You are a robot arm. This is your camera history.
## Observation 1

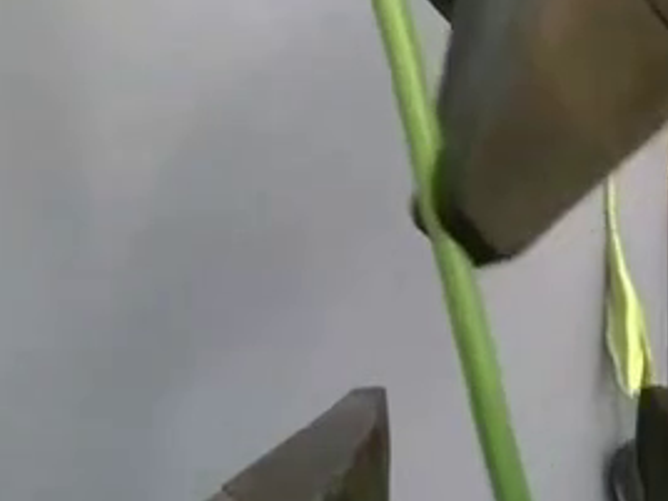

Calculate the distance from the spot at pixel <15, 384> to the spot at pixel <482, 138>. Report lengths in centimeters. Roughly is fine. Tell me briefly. They're about 12 cm apart.
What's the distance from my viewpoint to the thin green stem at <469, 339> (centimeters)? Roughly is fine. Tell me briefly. About 10 cm.
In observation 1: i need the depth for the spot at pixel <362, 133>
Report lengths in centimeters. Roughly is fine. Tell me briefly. Estimated at 29 cm.
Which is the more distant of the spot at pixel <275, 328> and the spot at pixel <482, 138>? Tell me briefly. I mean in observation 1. The farther one is the spot at pixel <275, 328>.
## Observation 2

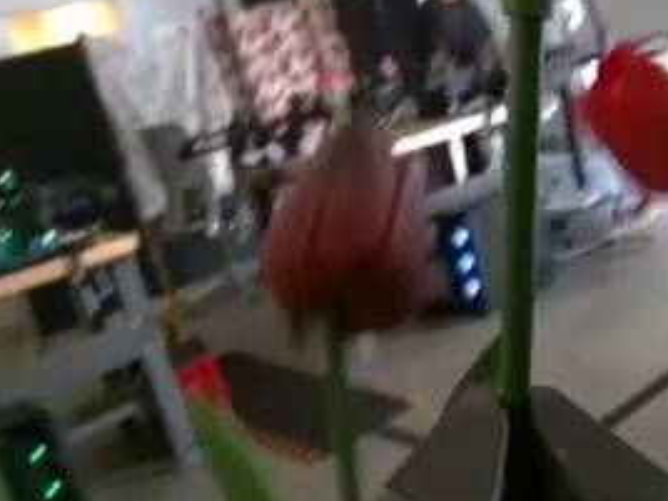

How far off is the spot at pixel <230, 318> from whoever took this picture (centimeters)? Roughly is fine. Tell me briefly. Roughly 458 cm.
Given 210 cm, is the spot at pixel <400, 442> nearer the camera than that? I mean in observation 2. no
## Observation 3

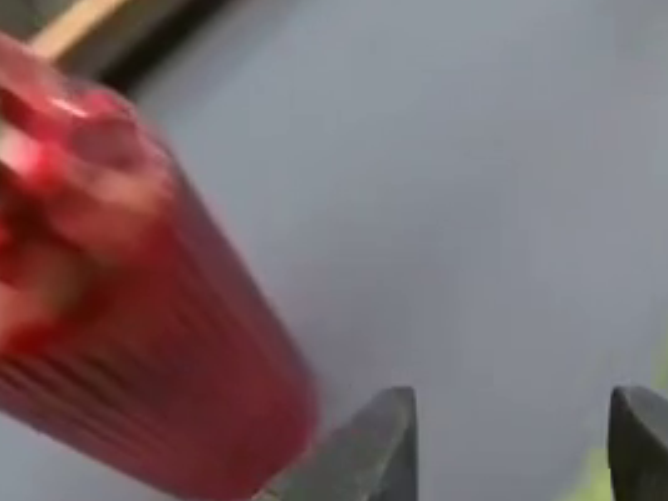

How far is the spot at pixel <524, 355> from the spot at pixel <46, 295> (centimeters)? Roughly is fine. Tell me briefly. About 14 cm.
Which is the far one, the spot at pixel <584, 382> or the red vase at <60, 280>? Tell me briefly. The spot at pixel <584, 382> is further away.
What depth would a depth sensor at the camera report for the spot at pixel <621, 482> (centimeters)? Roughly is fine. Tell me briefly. It's roughly 9 cm from the lens.
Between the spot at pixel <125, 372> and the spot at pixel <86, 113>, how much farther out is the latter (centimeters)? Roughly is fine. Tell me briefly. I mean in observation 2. 83 cm.
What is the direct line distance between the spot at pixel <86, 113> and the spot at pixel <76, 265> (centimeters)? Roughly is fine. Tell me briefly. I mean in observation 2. Estimated: 141 cm.
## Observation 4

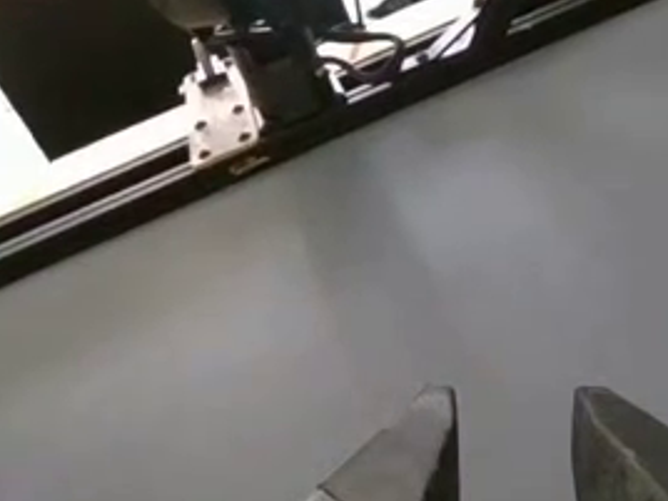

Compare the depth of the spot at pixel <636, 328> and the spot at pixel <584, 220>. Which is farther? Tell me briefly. Looks like the spot at pixel <584, 220>.
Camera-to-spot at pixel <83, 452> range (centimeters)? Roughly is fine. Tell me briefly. I'd estimate 41 cm.
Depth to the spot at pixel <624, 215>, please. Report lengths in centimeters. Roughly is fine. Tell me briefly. Looks like 39 cm.
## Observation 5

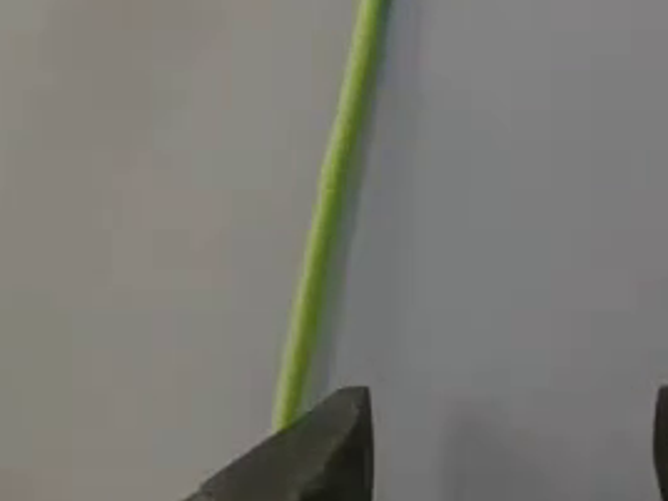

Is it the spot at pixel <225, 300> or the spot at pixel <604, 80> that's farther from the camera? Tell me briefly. The spot at pixel <225, 300>.
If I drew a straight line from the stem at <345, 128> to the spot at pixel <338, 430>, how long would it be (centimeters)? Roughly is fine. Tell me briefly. It comes to 8 cm.
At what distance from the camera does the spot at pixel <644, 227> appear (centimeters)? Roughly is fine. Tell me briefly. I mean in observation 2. 427 cm, roughly.
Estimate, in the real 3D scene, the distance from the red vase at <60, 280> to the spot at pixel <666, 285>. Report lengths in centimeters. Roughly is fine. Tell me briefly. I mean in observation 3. It comes to 17 cm.
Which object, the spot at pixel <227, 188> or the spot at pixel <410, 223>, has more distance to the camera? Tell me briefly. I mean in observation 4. the spot at pixel <227, 188>
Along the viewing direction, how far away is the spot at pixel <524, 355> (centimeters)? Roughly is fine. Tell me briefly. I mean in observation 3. Roughly 22 cm from the viewpoint.
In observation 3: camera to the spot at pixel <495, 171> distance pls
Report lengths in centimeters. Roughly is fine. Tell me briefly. Depth: 25 cm.
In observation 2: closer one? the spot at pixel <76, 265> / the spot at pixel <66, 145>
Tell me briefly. Going with the spot at pixel <76, 265>.
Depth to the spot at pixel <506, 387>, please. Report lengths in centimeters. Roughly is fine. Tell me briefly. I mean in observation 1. Approximately 32 cm.
